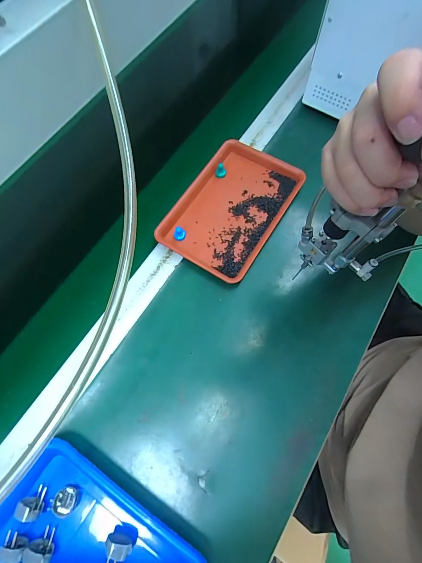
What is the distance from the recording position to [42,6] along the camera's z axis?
0.223 metres

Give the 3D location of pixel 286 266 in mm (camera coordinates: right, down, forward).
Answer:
(119, -23, 445)

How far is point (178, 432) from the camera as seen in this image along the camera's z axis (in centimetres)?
36.1

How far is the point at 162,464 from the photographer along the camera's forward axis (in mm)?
352

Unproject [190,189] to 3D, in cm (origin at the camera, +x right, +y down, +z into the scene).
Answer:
(-3.4, -15.5, 48.0)

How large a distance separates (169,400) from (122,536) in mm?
148

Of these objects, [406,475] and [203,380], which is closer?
[406,475]

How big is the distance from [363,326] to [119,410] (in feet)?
1.159

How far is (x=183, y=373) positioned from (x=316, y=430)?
187 mm

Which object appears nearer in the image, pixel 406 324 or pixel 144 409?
pixel 144 409

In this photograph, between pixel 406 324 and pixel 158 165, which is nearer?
pixel 406 324

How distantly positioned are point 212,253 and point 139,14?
0.308 meters

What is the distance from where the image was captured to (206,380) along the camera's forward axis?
387 mm

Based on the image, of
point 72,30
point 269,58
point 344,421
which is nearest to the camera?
point 72,30

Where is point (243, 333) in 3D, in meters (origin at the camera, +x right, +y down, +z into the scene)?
(0.047, 0.077, 0.416)

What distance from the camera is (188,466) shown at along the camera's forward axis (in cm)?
35.2

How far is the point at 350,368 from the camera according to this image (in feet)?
1.263

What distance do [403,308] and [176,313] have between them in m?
0.452

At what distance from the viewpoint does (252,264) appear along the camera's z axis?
1.425 feet

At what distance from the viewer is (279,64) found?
851 mm

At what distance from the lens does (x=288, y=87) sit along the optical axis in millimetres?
590

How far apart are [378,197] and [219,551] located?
1.309 feet

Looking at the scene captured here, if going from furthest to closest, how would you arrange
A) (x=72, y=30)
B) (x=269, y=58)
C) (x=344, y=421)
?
(x=269, y=58), (x=344, y=421), (x=72, y=30)
